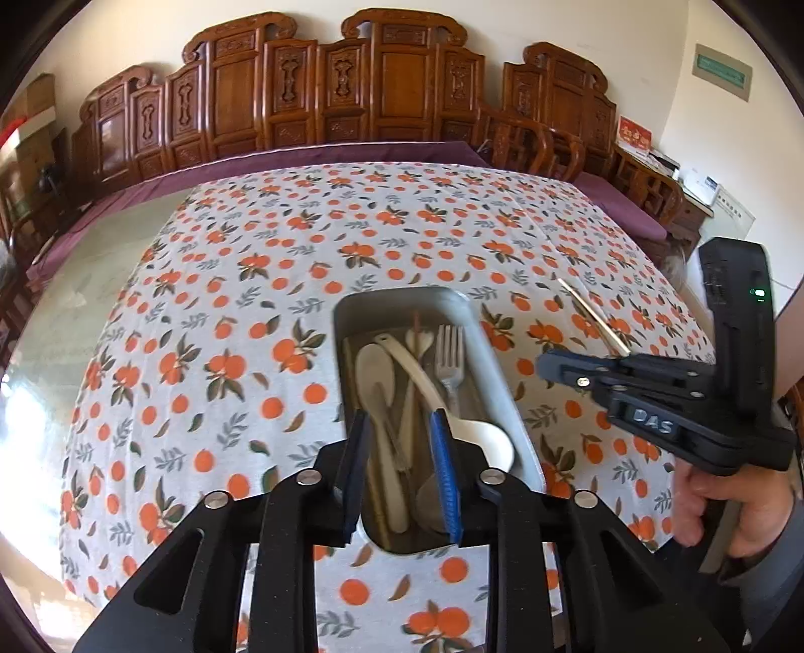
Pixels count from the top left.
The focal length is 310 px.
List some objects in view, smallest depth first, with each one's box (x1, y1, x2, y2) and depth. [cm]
- metal spoon: [415, 474, 447, 533]; 19.5 cm
- white plastic spoon: [374, 334, 515, 472]; 21.3 cm
- gray plastic tray: [333, 286, 545, 553]; 25.7 cm
- white plastic spoon: [355, 344, 409, 533]; 26.0 cm
- floral tablecloth: [60, 163, 713, 651]; 26.9 cm
- metal spoon: [398, 329, 435, 470]; 28.6 cm
- metal fork: [435, 325, 464, 416]; 29.1 cm
- purple seat cushion: [573, 172, 667, 242]; 87.6 cm
- purple seat cushion: [28, 141, 487, 286]; 103.0 cm

